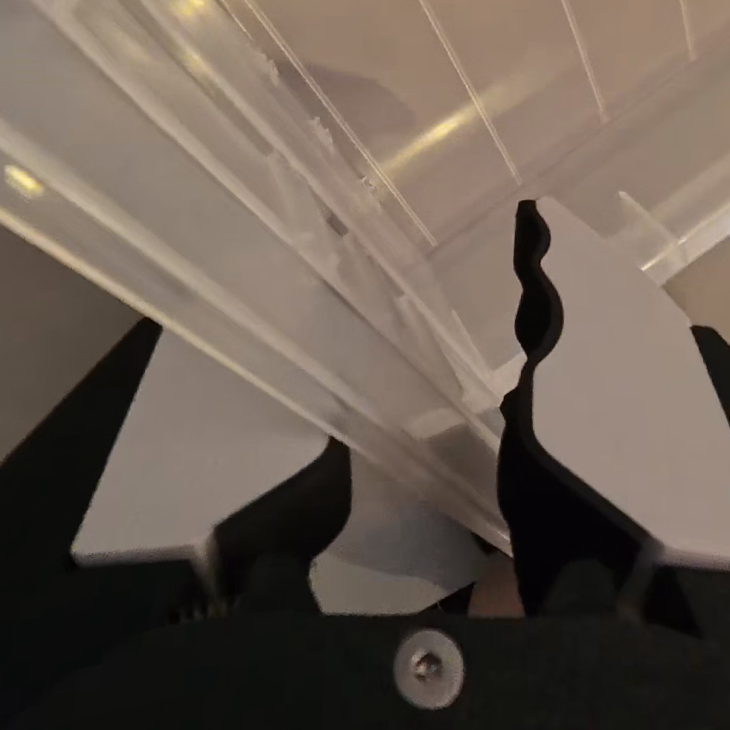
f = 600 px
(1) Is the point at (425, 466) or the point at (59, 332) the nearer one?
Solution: the point at (425, 466)
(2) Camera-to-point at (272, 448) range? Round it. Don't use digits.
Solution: eight centimetres
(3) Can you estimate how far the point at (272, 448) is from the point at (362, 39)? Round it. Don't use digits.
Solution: twelve centimetres
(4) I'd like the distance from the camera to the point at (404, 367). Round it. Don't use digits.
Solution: eleven centimetres
